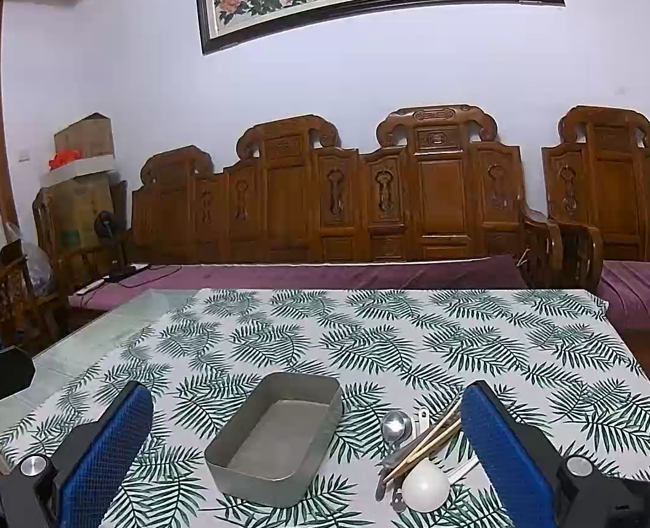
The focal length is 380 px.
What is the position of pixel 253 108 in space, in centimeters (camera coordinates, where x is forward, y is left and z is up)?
(178.1, 35.5, 79.0)

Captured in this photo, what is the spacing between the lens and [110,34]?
74.90 inches

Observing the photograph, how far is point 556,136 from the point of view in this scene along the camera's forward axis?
135.2 cm

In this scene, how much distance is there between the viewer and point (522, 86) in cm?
134.9

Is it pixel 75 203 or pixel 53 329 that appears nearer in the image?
pixel 53 329

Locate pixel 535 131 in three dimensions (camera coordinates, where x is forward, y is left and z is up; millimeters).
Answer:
(1381, -907, 575)

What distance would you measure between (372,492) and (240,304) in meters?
0.712

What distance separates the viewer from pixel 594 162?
1269 millimetres

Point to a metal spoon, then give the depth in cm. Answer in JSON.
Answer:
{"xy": [397, 427], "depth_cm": 46.6}

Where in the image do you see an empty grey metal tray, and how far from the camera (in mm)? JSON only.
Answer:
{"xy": [304, 389], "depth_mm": 559}

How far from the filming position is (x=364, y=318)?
843 millimetres

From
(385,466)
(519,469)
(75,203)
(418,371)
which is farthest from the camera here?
(75,203)

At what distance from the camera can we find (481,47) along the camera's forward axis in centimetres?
136.0

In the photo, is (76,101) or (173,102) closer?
(173,102)

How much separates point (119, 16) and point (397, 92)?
191.3 centimetres

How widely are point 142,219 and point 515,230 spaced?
6.551 feet

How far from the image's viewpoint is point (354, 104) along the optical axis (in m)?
1.621

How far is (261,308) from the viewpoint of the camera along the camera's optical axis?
970 mm

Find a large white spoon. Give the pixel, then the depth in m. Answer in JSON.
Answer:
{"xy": [425, 485], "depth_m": 0.357}

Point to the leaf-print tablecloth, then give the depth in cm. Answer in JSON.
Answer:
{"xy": [433, 334], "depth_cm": 73.2}

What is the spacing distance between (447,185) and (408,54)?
0.618 m
